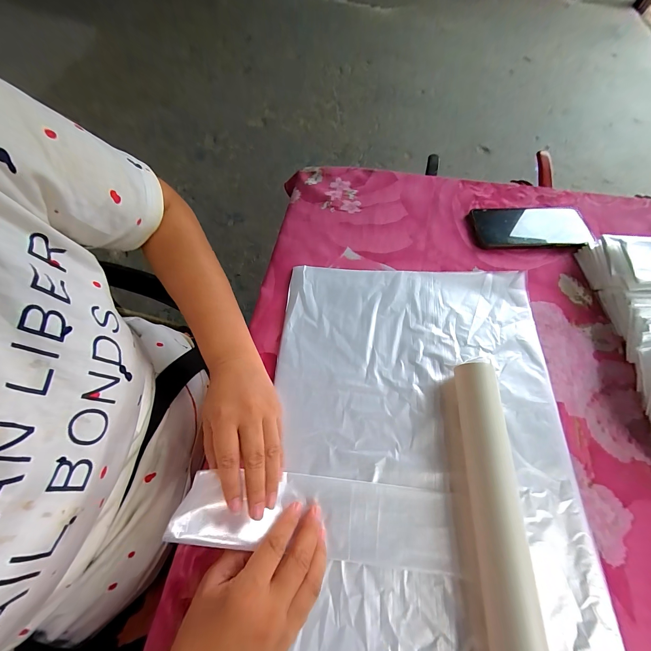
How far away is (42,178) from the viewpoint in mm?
187

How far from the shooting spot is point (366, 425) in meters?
0.301

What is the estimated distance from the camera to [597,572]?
0.245 metres

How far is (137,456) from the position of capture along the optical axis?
275 millimetres

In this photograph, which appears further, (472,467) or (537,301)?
(537,301)

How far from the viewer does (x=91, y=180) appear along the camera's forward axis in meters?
0.223

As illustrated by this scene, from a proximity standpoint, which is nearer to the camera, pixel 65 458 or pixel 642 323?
pixel 65 458

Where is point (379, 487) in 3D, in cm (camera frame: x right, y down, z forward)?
(5.1, 15.5, 27.6)

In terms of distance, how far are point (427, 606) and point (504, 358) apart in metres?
0.247

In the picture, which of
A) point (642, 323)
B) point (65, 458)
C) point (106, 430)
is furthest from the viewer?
point (642, 323)

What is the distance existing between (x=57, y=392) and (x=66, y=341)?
0.108ft

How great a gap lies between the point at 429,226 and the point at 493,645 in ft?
1.473

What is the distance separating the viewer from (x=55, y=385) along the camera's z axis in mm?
186

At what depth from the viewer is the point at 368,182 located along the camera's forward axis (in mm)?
466

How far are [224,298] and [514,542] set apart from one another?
35.0 centimetres

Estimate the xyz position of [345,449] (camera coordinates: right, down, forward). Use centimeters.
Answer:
(2.0, 12.6, 29.2)

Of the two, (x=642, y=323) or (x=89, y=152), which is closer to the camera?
(x=89, y=152)

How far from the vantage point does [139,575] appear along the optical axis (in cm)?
27.4

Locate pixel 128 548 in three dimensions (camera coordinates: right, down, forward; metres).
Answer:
(-0.180, 0.204, 0.263)

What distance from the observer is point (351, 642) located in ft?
0.750

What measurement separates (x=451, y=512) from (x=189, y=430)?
0.903 ft

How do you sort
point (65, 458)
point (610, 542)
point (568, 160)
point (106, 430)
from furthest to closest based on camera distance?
point (568, 160), point (610, 542), point (106, 430), point (65, 458)

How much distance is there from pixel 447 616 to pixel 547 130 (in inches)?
69.50
